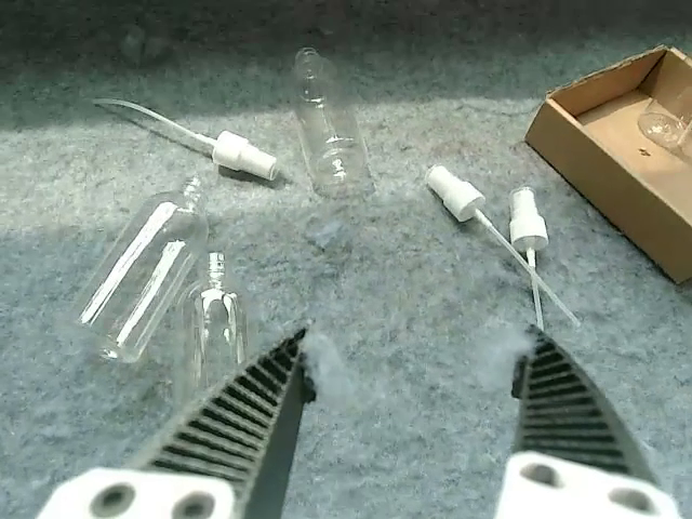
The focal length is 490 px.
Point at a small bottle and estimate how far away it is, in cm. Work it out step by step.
Position in the image: (137, 280)
Edge pixels: (114, 245), (180, 285)
Apparent size = √((180 - 114)² + (285 - 245)²) = 77 px
Real size ≈ 4.3 cm
Depth = focal length · real size / apparent size = 490 · 4.3 / 77 = 27.4 cm
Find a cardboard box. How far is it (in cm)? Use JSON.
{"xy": [587, 145], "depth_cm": 33.6}
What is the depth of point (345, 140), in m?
0.35
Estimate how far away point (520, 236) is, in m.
0.31
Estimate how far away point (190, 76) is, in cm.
36.6
